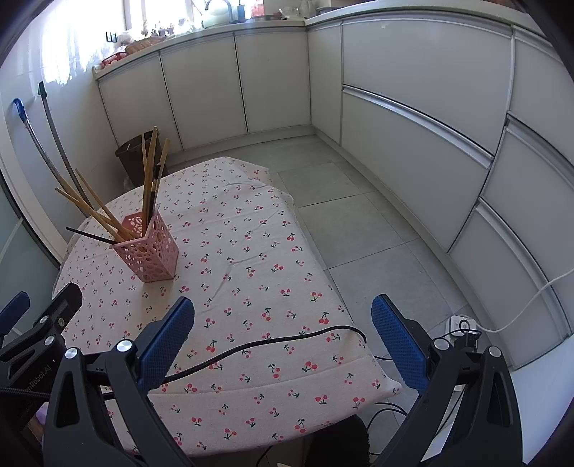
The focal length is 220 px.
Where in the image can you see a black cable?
(258,343)

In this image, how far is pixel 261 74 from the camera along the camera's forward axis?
3.247 ft

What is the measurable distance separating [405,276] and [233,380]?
0.58 metres

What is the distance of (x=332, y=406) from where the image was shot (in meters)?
0.20

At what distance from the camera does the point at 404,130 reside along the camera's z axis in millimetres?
570

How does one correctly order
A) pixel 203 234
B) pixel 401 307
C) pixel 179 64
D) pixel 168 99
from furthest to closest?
1. pixel 168 99
2. pixel 179 64
3. pixel 401 307
4. pixel 203 234

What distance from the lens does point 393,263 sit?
64.0 centimetres

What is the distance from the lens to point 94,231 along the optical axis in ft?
1.50

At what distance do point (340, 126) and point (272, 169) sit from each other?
0.41 meters

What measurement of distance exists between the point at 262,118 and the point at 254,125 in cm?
6.4

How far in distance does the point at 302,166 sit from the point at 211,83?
69.7 cm

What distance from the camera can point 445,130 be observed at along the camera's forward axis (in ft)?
1.35

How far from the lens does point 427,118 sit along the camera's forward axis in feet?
1.48

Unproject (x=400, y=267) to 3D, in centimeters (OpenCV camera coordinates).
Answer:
(37.2, 9.3, 62.7)

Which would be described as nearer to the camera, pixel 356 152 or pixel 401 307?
pixel 401 307

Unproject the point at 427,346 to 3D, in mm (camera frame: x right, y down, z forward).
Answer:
(54, 41, 62)

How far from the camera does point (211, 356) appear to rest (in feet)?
0.81

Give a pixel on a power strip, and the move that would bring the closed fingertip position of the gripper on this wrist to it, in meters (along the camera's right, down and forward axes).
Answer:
(461,323), offset (0.480, 0.196, 0.289)

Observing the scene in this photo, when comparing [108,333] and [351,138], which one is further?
[351,138]
